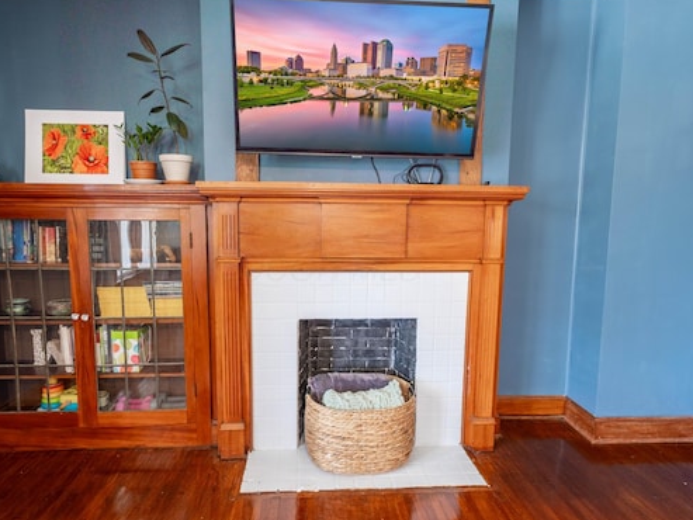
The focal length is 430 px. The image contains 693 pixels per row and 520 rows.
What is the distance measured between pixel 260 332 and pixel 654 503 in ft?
6.25

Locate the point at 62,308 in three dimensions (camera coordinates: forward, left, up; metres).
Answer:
(2.14, 1.47, -0.25)

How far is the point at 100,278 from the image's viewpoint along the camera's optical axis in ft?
7.01

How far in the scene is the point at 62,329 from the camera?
2.14 m

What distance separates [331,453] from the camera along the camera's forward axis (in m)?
1.95

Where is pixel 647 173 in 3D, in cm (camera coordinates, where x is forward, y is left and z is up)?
(228, -156, 45)

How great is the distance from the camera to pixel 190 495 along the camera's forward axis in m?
1.81

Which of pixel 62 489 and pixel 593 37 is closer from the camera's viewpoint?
pixel 62 489

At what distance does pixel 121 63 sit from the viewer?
2.28 meters

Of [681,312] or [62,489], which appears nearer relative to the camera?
[62,489]

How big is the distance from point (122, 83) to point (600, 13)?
2.63m

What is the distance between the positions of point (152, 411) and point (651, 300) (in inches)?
107

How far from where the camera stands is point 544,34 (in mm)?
2442

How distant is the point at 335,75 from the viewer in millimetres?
1946

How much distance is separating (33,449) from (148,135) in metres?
1.73

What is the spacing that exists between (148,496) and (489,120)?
243 centimetres

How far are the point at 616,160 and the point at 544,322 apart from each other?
3.18 ft

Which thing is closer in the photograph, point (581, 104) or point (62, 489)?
point (62, 489)

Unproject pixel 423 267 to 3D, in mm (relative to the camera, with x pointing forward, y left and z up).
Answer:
(2137, -383, -40)

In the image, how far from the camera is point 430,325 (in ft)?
7.22

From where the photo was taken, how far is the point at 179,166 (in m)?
2.12
